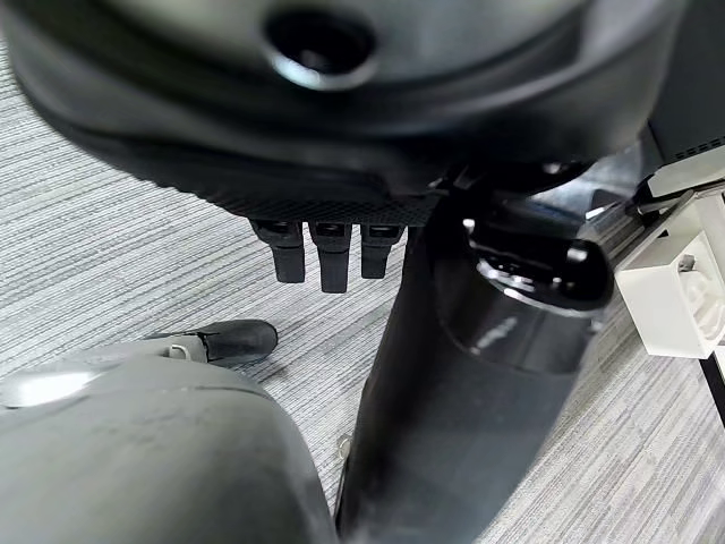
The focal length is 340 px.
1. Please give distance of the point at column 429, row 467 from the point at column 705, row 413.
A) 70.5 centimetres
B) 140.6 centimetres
B)
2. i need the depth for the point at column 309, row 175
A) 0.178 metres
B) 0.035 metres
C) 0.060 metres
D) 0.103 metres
C)
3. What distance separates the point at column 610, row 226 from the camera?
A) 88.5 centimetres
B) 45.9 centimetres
A)
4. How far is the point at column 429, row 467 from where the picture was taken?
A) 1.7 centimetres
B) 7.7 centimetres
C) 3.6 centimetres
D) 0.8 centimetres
B)
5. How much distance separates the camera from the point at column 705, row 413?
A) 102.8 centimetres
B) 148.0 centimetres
A)
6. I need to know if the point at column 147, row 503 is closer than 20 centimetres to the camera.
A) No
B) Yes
B)
